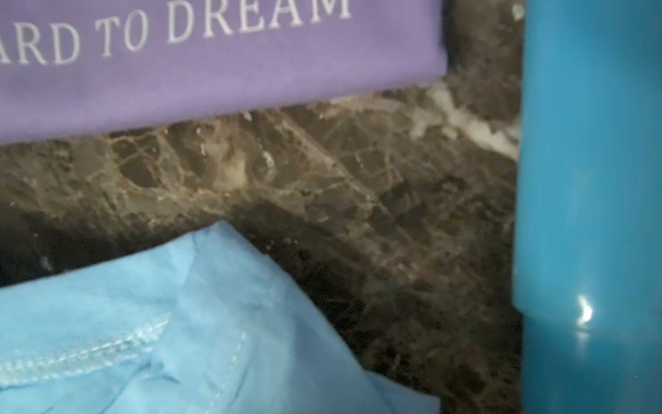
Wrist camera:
How much distance separates the camera from pixel (x=260, y=398)?
1. 0.087 m
2. 0.045 m
1
Tell me whether pixel (x=142, y=20) is closer to the camera than pixel (x=576, y=203).
1. Yes
2. No
2
Tell me the depth offset from pixel (x=265, y=69) to pixel (x=106, y=260). Answer in m.
0.021 m
What is the distance between the camera and pixel (x=583, y=410)?
1. 0.032 m
2. 0.064 m
2
the depth at pixel (x=11, y=400)?
1. 0.055 m
2. 0.103 m
3. 0.029 m
4. 0.196 m
2
What's the distance between pixel (x=11, y=400) and pixel (x=583, y=410)?
1. 0.253 m
2. 0.464 m
3. 0.138 m
3
